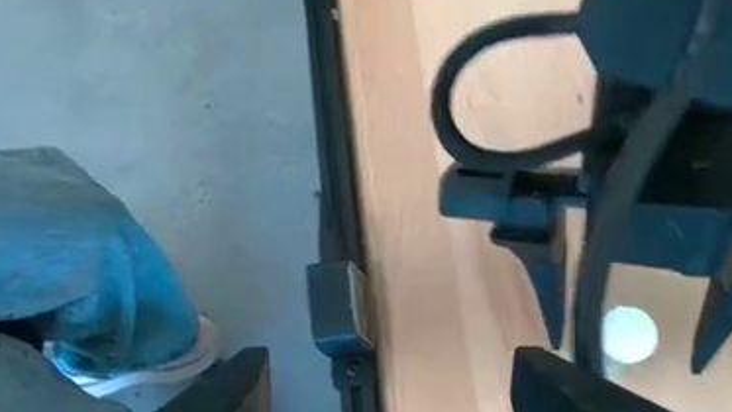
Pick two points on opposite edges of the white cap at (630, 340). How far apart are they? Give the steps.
Real size ≈ 2.7 cm
Opposite edges: (630, 307), (630, 363)
Size in the image = 363 − 307 = 56 px
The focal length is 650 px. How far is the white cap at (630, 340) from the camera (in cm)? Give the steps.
Distance from the camera = focal length × real size ÷ size in the image = 650 × 2.7 ÷ 56 = 31.3 cm
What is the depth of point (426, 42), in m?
0.44
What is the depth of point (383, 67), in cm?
44.0
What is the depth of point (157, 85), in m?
1.43
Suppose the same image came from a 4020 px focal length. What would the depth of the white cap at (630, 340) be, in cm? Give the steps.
Distance from the camera = focal length × real size ÷ size in the image = 4020 × 2.7 ÷ 56 = 193.8 cm
